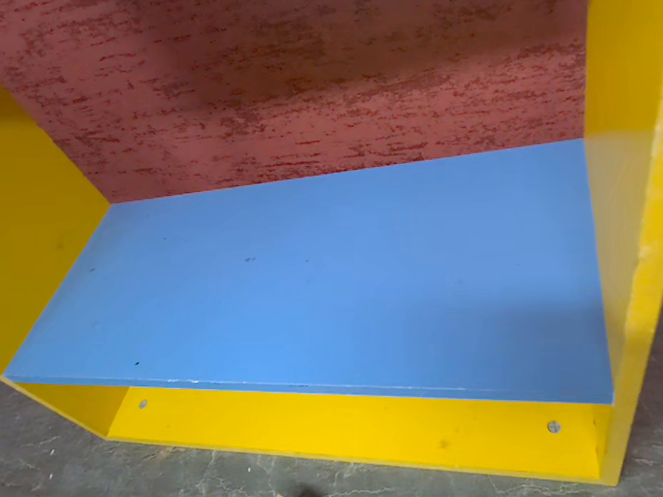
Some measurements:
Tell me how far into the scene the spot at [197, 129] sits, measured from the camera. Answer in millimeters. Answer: Somewhere near 697 millimeters.
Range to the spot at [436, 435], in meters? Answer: Around 0.40 meters.
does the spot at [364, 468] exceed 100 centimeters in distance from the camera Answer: no
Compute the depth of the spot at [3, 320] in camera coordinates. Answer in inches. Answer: I'd say 18 inches.
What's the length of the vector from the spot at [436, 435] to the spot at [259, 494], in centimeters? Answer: They're about 17 centimeters apart.
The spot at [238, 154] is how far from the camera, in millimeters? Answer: 708 millimeters from the camera.
